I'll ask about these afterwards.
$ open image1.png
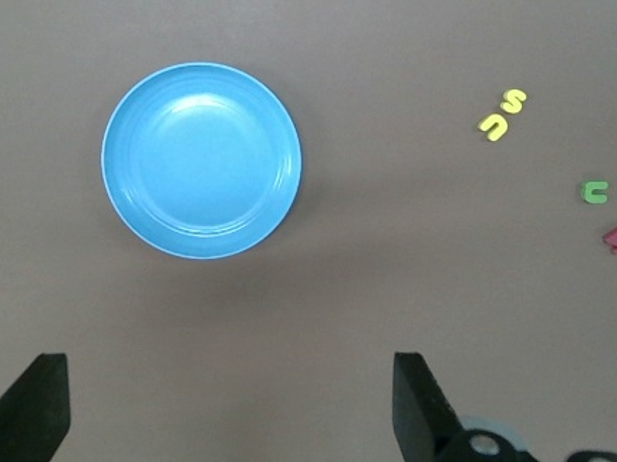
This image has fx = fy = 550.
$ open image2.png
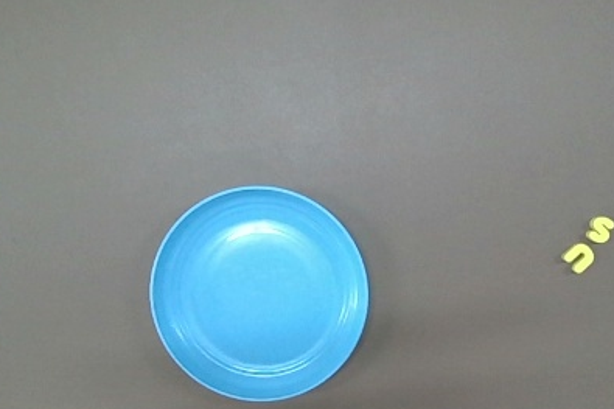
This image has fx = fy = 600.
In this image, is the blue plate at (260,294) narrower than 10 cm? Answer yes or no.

no

